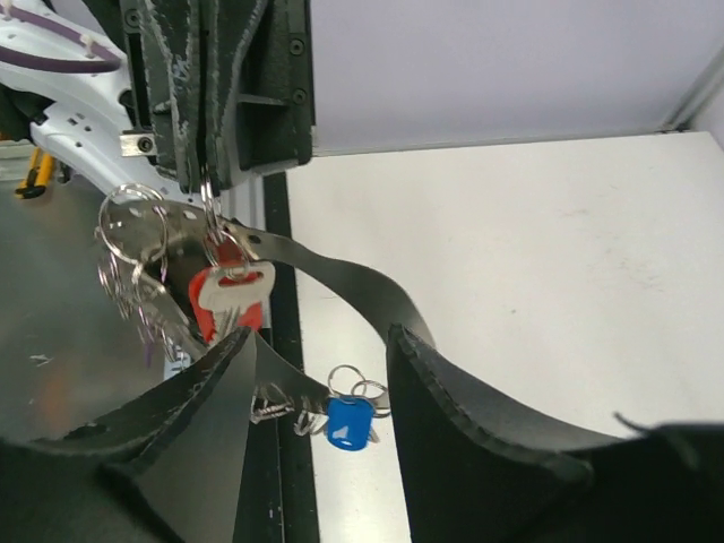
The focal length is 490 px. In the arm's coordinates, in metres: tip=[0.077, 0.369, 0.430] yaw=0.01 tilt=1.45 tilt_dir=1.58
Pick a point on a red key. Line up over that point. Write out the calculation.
Red key: pixel (226, 296)
Going straight down, the gripper lands at: (321, 511)
Error right in the picture: about -0.028 m
Error up in the picture: about 0.007 m
Picture right, in the arm's axes = (cos(yaw), sin(yaw)) = (cos(0.01), sin(0.01)) = (1.000, 0.010)
Picture up, in the arm's axes = (-sin(yaw), cos(yaw)) = (-0.010, 1.000)
Move = error right * picture right + error up * picture up = -0.028 * (1.000, 0.010) + 0.007 * (-0.010, 1.000) = (-0.028, 0.007) m
New position = tip + move = (0.077, 0.369) + (-0.028, 0.007) = (0.049, 0.376) m
Distance to move = sqrt((-0.028)^2 + 0.007^2) = 0.029 m
Lined up before the move (within 0.02 m)? 0.029 >= 0.02, so no
